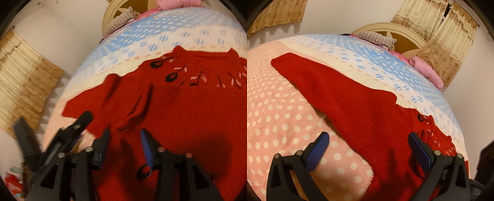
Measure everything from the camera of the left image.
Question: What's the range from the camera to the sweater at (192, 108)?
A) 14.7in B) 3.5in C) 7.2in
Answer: B)

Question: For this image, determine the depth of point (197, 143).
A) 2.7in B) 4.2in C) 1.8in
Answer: A)

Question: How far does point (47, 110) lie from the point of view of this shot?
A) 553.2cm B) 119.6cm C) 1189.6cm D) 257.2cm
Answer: B)

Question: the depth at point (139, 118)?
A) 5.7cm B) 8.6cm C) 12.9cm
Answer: C)

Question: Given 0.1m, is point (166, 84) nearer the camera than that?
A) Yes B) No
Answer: B)

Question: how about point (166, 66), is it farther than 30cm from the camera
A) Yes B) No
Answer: B)

